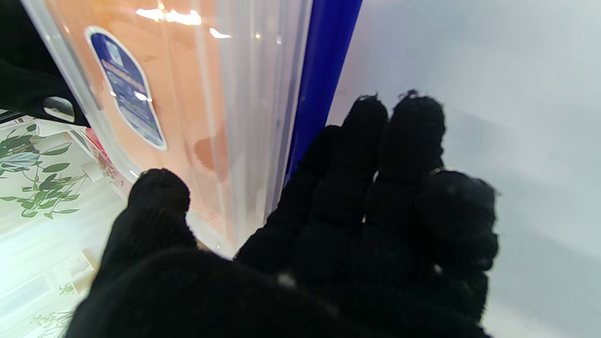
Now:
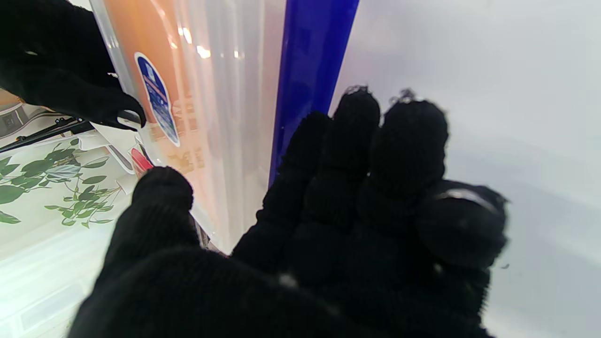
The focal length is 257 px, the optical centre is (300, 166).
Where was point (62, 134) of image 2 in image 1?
[18, 119]
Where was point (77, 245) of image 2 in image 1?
[40, 237]
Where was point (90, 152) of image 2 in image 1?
[50, 138]
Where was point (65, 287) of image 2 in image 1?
[28, 282]
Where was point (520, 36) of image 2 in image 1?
out of view
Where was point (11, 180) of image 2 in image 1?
out of view
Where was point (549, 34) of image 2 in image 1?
out of view
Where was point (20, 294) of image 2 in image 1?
out of view
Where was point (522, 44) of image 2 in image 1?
out of view
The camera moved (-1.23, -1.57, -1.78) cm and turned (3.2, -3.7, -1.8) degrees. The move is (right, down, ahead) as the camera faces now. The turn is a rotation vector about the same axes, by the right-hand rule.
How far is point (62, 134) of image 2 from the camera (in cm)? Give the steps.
Match in image 1: (18, 119)
Lens distortion: too large to triangulate
Depth by eye ≈ 81.5 cm
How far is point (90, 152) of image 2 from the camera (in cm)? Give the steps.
Match in image 1: (50, 138)
Lens distortion: small
Corrected for the turn = (50, 138) rotated by (-3.2, 3.7, 1.8) degrees = (82, 147)
Shift in x = 82 − 90 = -8 px, too small to triangulate
Depth by eye ≈ 78.8 cm
